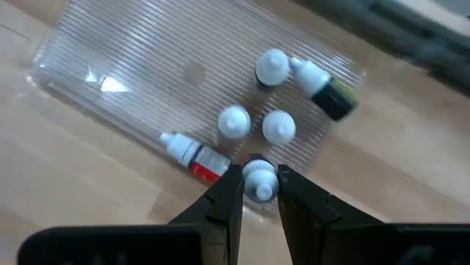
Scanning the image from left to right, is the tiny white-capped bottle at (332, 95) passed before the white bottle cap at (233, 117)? No.
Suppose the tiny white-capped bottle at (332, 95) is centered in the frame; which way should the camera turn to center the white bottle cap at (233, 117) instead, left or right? Left.
